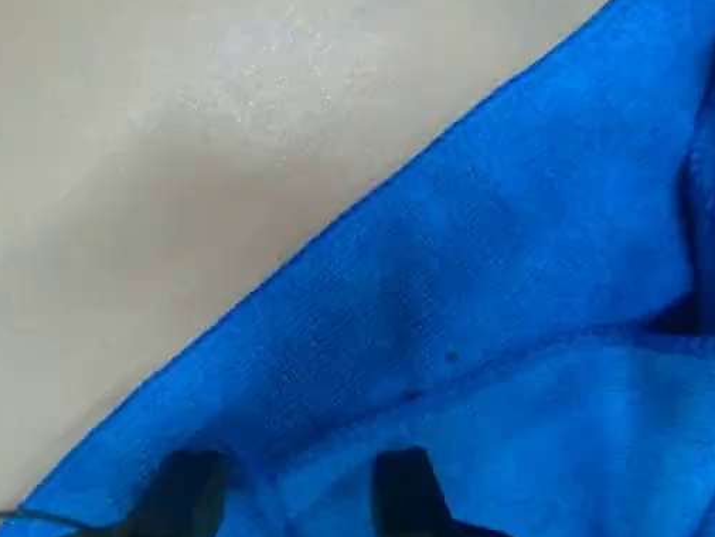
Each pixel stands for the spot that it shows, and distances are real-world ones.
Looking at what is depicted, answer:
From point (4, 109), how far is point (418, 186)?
0.368 ft

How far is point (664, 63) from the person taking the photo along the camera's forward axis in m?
0.16

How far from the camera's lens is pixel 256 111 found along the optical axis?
150mm

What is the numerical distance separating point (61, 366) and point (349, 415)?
0.280ft

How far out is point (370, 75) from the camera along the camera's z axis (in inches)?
5.99

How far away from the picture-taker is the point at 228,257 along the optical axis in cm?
15.5

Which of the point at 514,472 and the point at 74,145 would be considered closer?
the point at 74,145

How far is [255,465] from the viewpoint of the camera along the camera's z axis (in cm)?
16.2

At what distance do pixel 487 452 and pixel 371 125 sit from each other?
0.347 feet

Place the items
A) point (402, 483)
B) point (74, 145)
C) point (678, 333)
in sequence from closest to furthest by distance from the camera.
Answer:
point (402, 483) < point (74, 145) < point (678, 333)

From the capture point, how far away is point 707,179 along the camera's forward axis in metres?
0.16

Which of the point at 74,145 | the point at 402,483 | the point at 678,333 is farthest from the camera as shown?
the point at 678,333

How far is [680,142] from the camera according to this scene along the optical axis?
0.534 feet

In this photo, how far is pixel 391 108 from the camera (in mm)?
154

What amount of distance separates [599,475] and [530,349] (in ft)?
0.17

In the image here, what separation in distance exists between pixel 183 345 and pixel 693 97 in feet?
0.53

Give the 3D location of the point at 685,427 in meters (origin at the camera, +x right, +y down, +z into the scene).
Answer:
(0.093, 0.045, 0.155)

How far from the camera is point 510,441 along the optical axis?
0.561 ft

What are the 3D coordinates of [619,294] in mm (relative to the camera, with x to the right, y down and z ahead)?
(79, 8, 168)

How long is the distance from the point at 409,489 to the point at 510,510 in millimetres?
73

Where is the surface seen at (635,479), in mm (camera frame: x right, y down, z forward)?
(87, 67, 172)

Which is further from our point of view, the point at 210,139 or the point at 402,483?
the point at 210,139
